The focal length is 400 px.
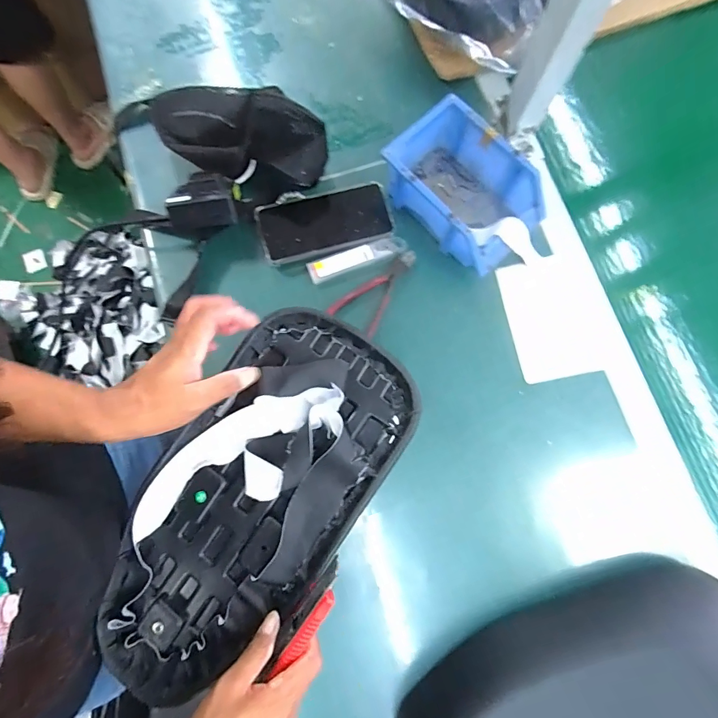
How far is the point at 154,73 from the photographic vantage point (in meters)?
0.568

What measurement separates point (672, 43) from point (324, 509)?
932 millimetres

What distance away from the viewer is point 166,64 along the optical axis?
58.2cm

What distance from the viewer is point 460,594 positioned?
1.435 feet

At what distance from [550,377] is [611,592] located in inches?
9.19

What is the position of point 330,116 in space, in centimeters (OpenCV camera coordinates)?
(-3.9, -33.9, 55.6)

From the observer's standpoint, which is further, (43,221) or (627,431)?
(43,221)

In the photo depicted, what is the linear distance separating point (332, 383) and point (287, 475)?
3.69 inches

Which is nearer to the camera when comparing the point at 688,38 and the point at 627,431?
the point at 627,431

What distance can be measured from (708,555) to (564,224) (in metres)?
0.417

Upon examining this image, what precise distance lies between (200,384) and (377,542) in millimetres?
280

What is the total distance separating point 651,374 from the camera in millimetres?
494

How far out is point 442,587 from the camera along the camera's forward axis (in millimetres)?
441

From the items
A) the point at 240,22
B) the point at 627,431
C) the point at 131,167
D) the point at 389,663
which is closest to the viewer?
the point at 389,663

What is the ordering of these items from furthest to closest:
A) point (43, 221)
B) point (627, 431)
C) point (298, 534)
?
point (43, 221), point (627, 431), point (298, 534)

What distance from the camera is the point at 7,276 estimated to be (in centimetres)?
139.8

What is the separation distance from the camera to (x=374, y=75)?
0.594 m

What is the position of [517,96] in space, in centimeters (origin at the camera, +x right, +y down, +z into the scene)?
(19.9, -32.9, 49.8)

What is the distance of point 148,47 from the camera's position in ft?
1.970

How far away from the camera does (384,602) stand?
0.432m

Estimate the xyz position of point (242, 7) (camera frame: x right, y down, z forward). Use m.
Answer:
(-0.180, -0.545, 0.616)

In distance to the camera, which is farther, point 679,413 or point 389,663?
point 679,413

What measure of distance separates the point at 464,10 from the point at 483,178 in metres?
0.192
